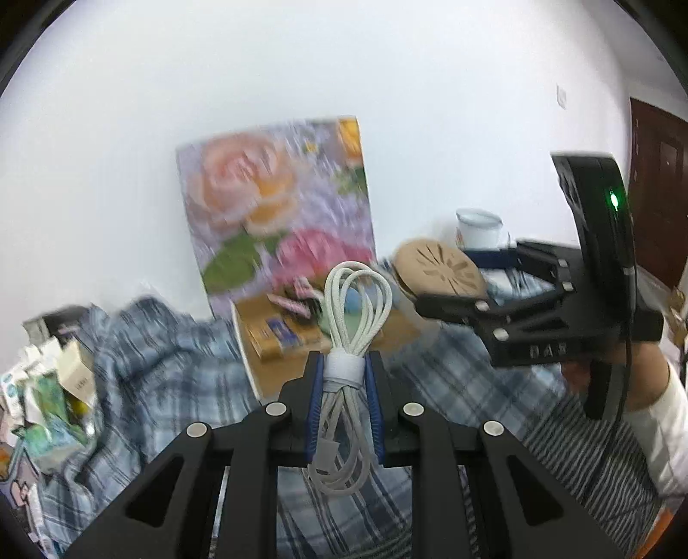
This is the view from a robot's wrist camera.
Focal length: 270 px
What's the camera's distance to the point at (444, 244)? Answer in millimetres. Depth: 212 millimetres.
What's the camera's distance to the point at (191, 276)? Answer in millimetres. Depth: 419 millimetres.
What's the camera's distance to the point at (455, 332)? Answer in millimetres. Depth: 359 millimetres.
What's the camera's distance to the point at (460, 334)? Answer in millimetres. Depth: 355 millimetres.
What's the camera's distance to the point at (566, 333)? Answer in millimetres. Depth: 93 millimetres.
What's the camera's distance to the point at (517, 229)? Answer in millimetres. Depth: 742 millimetres.
